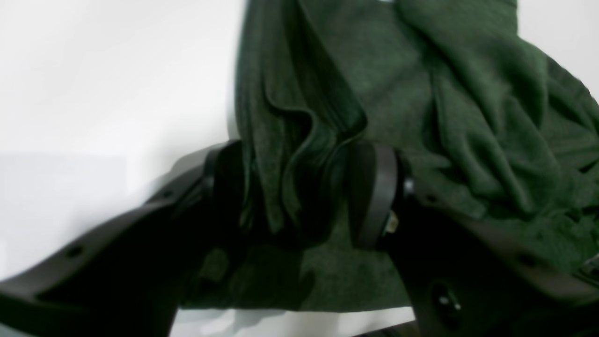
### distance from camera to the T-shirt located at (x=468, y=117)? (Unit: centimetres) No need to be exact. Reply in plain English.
Its depth is about 14cm.

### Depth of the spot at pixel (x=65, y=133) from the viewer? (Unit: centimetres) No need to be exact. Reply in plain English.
It's 9cm away.

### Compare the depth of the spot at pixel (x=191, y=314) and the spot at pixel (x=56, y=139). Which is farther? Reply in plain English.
The farther one is the spot at pixel (x=191, y=314).

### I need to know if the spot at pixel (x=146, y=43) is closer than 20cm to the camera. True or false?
true

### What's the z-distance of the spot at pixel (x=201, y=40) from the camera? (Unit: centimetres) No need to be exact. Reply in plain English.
The depth is 10cm.

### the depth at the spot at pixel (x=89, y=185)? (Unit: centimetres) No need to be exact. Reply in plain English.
Estimated at 10cm.

